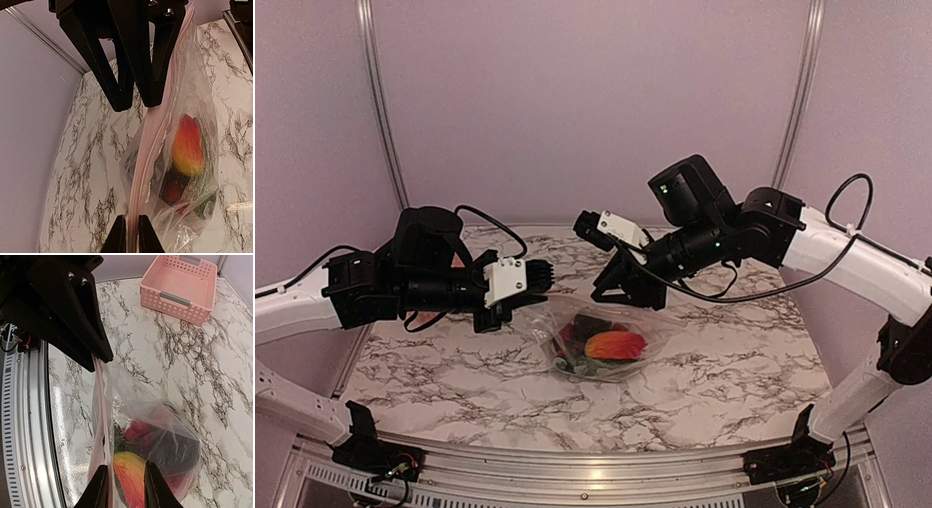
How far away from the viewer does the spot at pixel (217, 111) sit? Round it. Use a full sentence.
The camera's distance to the spot at pixel (217, 111) comes out to 0.37 m.
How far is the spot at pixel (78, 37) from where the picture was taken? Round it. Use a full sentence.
The depth at the spot at pixel (78, 37) is 0.10 m.
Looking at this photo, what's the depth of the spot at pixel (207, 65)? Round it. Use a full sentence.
The spot at pixel (207, 65) sits 0.45 m from the camera.
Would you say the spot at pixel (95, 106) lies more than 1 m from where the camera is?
Nope
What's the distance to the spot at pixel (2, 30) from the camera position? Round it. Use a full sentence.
The photo places the spot at pixel (2, 30) at a depth of 0.55 m.
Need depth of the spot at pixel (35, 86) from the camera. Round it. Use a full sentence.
The camera sees the spot at pixel (35, 86) at a depth of 0.67 m.
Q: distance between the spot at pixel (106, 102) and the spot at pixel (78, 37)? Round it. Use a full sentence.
Measured point to point, the spot at pixel (106, 102) and the spot at pixel (78, 37) are 0.54 m apart.
